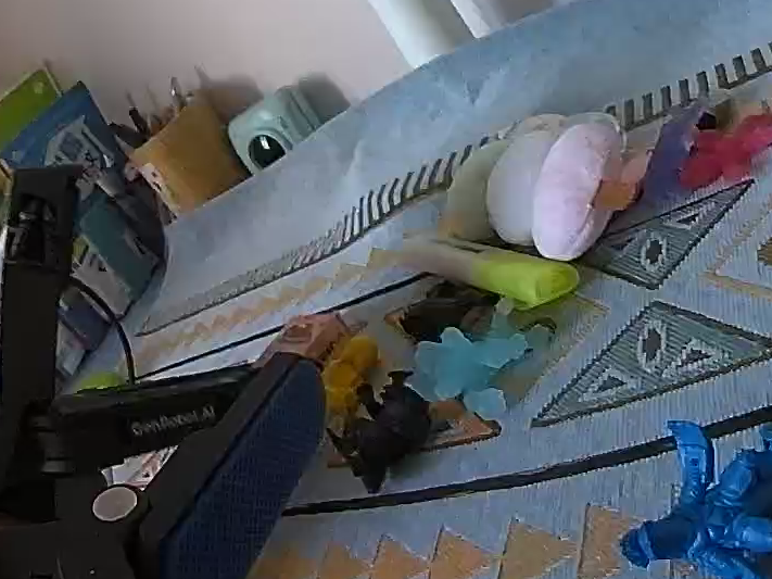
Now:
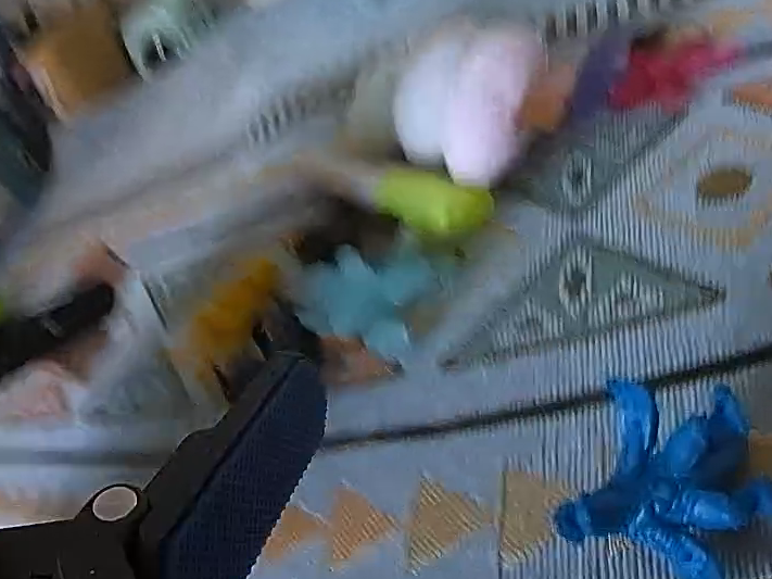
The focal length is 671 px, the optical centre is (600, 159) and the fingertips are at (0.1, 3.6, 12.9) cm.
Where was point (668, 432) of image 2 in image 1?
[722, 467]
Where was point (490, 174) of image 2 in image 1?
[571, 249]
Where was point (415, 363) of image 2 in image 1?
[510, 422]
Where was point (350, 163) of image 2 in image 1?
[449, 247]
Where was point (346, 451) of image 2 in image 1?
[448, 499]
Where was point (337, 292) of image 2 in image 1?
[441, 363]
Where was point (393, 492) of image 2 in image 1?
[489, 533]
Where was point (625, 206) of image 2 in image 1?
[696, 274]
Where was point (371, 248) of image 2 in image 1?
[472, 324]
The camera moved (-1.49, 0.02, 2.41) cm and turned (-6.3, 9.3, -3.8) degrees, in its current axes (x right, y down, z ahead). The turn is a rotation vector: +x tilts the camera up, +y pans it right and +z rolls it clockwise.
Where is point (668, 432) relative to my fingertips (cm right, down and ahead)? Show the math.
Match in image 1: (722, 467)
Lens distortion: too large to triangulate
Depth by eye ≈ 15.9 cm
Right of the camera ≈ 1.7 cm
Down from the camera ≈ 6.9 cm
Offset = (right, down, depth) - fingertips = (1.7, 6.9, 15.9) - (0.1, 3.6, 12.9) = (1.6, 3.3, 3.0) cm
Between the fingers? no
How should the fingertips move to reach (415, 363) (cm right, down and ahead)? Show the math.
Match in image 1: (510, 422)
Lens distortion: too large to triangulate
Depth by eye ≈ 20.2 cm
Right of the camera ≈ -5.9 cm
Down from the camera ≈ 6.5 cm
Offset = (right, down, depth) - fingertips = (-5.9, 6.5, 20.2) - (0.1, 3.6, 12.9) = (-6.0, 2.9, 7.3) cm
Between the fingers? no
